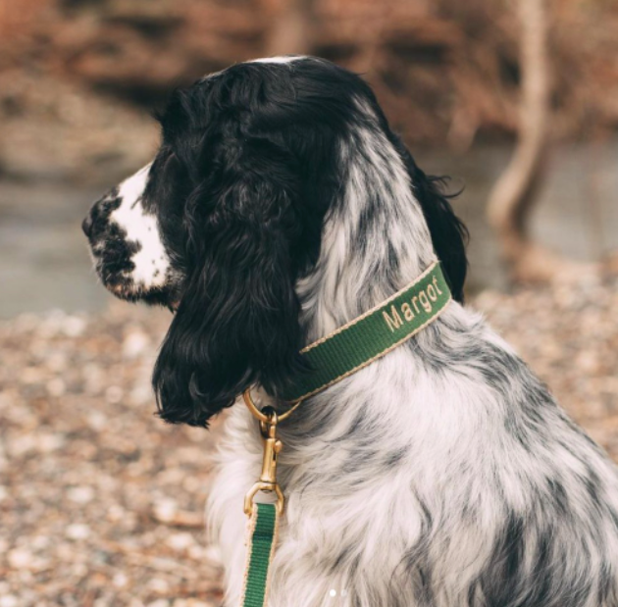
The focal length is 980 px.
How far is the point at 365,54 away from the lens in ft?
50.4

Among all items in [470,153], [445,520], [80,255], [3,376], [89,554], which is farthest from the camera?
[470,153]

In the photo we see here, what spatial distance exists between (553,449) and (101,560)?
202 centimetres

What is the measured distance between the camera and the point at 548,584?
2.12 meters

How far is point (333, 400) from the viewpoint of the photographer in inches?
86.3

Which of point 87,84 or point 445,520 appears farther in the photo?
point 87,84

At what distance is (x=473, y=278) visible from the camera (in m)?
8.98

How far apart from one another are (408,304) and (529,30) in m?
6.42

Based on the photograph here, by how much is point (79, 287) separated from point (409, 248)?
7.04 meters

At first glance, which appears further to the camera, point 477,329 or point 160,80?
point 160,80

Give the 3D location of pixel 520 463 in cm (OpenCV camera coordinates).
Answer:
(46, 35, 213)

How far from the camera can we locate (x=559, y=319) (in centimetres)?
679

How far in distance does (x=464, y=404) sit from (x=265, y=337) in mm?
461

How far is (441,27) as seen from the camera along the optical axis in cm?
1575

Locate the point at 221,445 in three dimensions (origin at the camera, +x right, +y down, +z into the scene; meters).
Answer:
(-0.24, 0.39, 2.66)

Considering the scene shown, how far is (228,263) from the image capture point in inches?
84.6

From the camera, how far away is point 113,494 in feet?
14.1

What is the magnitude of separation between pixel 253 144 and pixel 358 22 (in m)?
14.4

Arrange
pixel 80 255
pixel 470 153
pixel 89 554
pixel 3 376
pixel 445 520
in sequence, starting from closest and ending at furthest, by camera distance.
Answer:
pixel 445 520
pixel 89 554
pixel 3 376
pixel 80 255
pixel 470 153

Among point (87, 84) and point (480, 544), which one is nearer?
point (480, 544)

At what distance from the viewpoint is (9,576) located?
11.2 ft

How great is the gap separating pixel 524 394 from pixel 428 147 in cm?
1178

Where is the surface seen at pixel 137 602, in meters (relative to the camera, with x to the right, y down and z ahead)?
(-0.58, 1.01, 3.30)
